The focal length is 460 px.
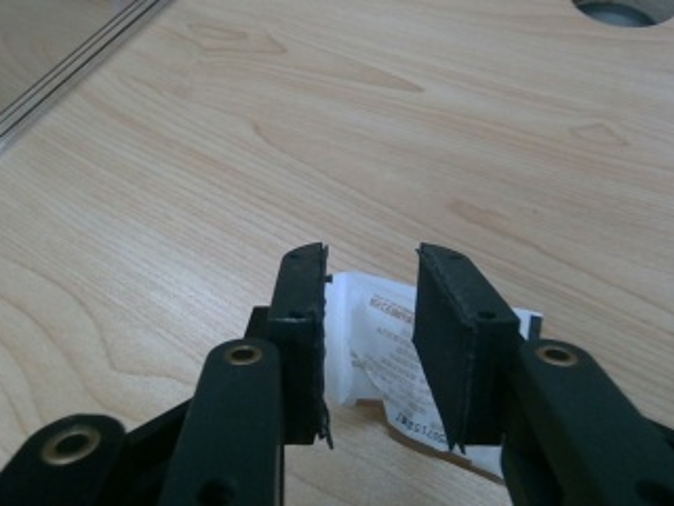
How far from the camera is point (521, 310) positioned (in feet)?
0.472

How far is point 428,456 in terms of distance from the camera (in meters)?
0.126

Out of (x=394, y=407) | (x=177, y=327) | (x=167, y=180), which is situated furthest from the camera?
(x=167, y=180)

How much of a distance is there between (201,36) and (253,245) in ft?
0.444

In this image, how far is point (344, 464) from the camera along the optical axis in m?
0.127

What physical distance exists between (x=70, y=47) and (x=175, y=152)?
0.106 metres

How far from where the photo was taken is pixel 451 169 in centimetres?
17.7

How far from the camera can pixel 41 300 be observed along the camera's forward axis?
0.160 m

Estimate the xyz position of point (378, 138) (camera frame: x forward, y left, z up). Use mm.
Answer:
(189, -17, 47)

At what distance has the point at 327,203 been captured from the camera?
0.173m

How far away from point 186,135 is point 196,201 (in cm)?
3.8

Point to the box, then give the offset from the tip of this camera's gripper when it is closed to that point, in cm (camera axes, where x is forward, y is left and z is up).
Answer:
(3, 72), offset (12.0, 18.0, 9.9)

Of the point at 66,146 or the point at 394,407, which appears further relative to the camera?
the point at 66,146

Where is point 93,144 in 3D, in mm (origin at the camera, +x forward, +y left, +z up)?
(199, 107, 48)

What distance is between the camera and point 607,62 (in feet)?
0.663

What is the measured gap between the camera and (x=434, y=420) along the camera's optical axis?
0.126 meters

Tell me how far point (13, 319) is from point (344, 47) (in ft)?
0.593

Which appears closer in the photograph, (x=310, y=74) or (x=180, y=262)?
(x=180, y=262)
